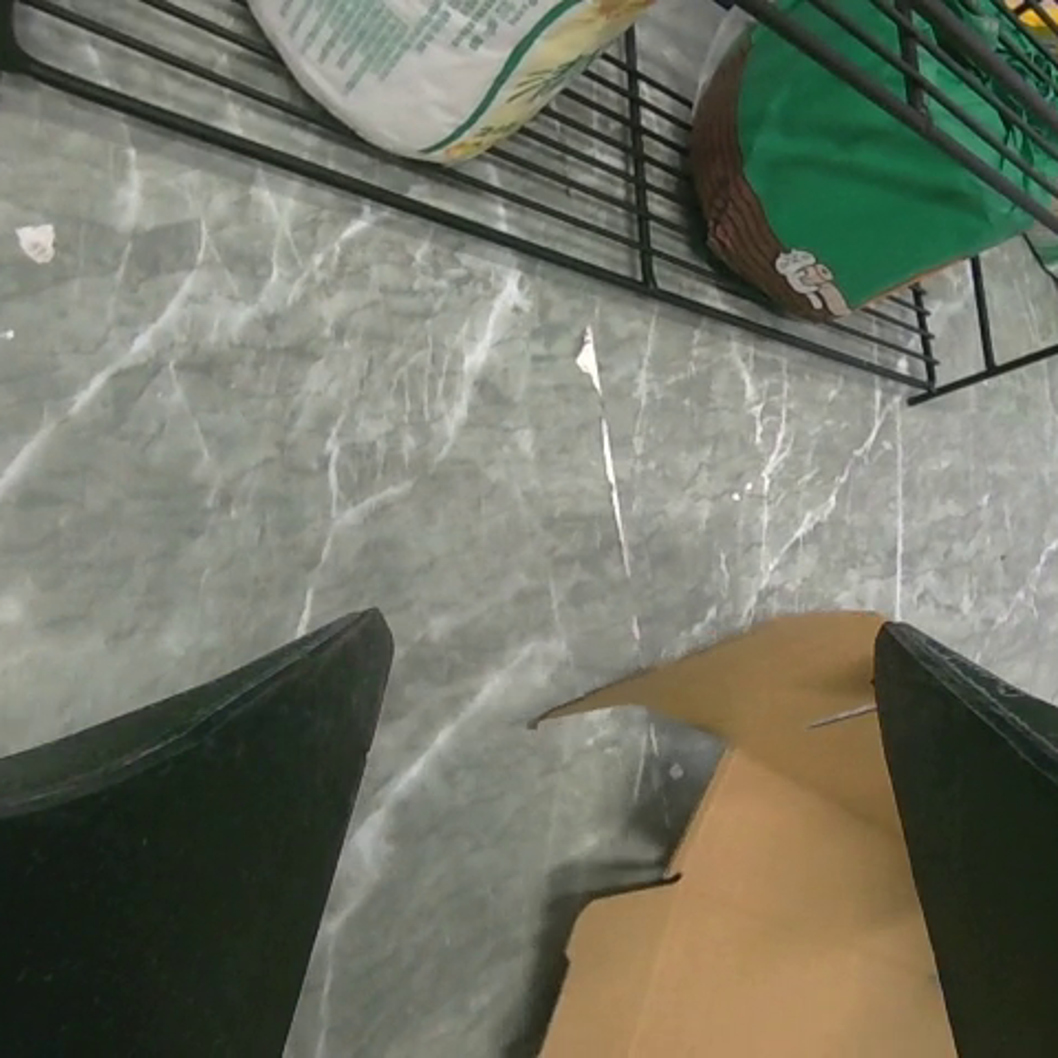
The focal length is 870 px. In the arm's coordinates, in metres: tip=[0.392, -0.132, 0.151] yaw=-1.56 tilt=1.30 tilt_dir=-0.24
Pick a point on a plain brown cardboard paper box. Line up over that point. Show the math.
Plain brown cardboard paper box: at (783, 948)
Spot straight below the gripper: (327, 704)
Offset right in the picture ≈ 0.191 m
Offset up in the picture ≈ -0.077 m
Picture right, in the arm's axes = (cos(yaw), sin(yaw)) = (cos(-1.56), sin(-1.56)) = (0.011, -1.000)
Picture up, in the arm's axes = (-sin(yaw), cos(yaw)) = (1.000, 0.011)
Move = offset right × picture right + offset up × picture up = 0.191 × (0.011, -1.000) + (-0.077) × (1.000, 0.011) = (-0.075, -0.192) m
Goal = tip + move = (0.392, -0.132) + (-0.075, -0.192) = (0.317, -0.324) m
Distance to move = √((-0.075)² + (-0.192)²) = 0.206 m
Lined up before the move (within 0.02 m)? 0.206 ≥ 0.02, so no
